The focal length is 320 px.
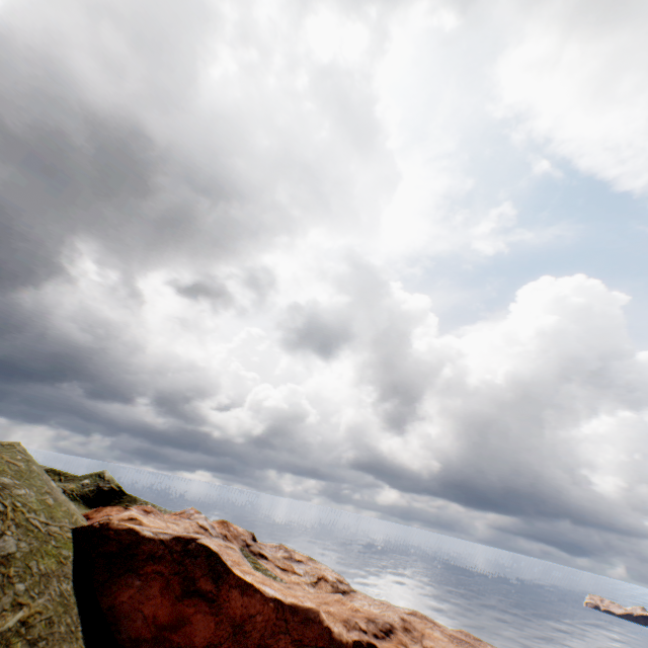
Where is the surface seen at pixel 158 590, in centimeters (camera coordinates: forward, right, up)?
(2367, -1209, -1949)

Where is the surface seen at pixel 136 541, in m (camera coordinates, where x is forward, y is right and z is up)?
(25.48, -14.77, -17.08)

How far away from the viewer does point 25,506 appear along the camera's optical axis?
2306cm

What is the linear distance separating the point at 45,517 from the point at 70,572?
174 inches

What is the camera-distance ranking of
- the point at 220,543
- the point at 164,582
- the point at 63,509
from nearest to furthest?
1. the point at 164,582
2. the point at 63,509
3. the point at 220,543

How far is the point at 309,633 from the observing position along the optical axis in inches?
1047

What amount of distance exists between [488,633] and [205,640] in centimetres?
8688

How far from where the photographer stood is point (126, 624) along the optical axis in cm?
2211

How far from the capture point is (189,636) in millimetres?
22766

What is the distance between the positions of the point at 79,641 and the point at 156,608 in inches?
181

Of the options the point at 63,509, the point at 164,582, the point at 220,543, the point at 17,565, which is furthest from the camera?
the point at 220,543

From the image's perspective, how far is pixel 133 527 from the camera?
26.2 meters

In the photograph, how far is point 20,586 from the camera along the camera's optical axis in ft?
62.1

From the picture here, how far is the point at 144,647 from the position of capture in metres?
21.8

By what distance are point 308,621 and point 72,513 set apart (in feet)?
70.2

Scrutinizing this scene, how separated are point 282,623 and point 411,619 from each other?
2188 cm

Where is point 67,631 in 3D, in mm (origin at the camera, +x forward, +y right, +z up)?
(19312, -15299, -18317)

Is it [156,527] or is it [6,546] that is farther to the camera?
[156,527]

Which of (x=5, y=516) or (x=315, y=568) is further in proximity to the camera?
(x=315, y=568)

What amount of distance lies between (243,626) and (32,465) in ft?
70.0

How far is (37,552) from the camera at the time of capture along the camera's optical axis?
21281 millimetres

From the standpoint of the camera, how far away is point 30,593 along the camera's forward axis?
1909 centimetres

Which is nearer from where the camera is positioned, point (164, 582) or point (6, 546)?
point (6, 546)
